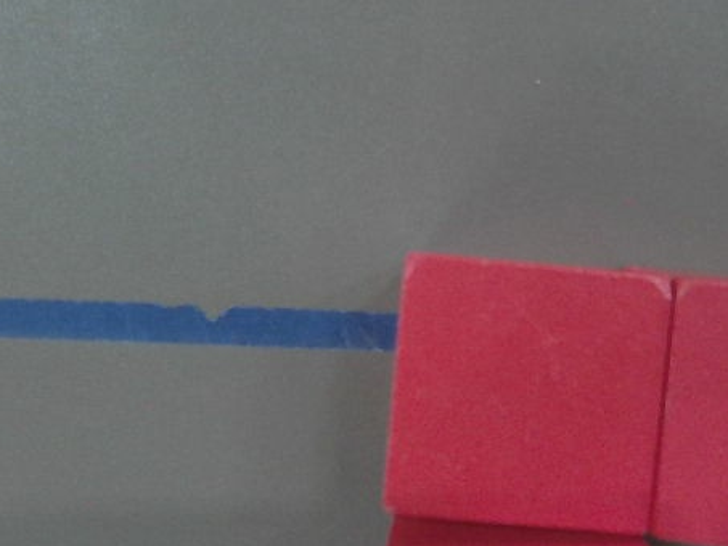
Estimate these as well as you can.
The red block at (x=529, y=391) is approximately 2.0 inches in width.
